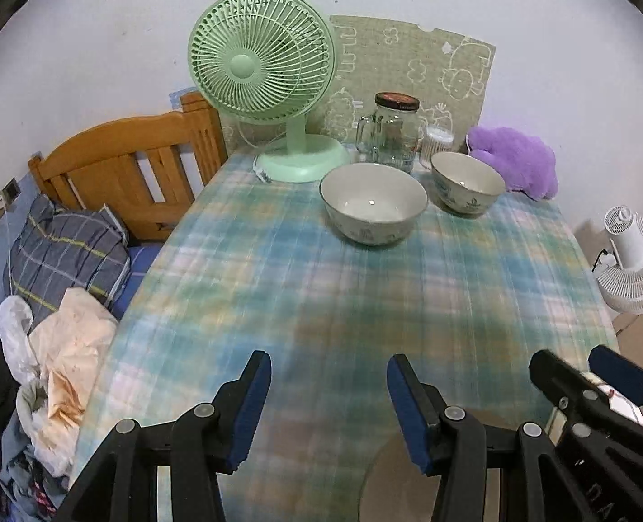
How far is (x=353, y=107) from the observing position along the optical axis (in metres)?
0.509

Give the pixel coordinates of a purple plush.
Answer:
(514, 160)

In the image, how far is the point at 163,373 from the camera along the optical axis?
23.8cm

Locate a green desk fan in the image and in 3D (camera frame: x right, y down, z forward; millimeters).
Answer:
(270, 79), at (-65, -232, 294)

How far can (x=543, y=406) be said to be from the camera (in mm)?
197

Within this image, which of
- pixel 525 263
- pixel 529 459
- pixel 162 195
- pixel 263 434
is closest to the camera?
pixel 529 459

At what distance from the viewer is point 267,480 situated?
175 mm

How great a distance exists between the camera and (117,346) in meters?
0.253

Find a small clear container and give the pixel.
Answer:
[437, 144]

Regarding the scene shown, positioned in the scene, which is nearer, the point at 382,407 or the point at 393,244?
the point at 382,407

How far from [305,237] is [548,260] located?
387 millimetres

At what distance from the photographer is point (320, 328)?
0.900 ft

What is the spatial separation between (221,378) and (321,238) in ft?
0.691

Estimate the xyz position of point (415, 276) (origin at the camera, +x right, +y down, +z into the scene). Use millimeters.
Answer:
(112, 18, 318)

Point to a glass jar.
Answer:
(394,129)

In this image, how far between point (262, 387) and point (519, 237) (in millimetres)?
450

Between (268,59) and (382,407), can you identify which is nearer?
(382,407)

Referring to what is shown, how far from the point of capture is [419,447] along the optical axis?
0.065 m

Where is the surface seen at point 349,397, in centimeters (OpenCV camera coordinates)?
(2.5, 12.2, 22.6)

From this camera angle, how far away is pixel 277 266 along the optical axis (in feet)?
1.085

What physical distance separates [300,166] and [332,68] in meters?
0.192
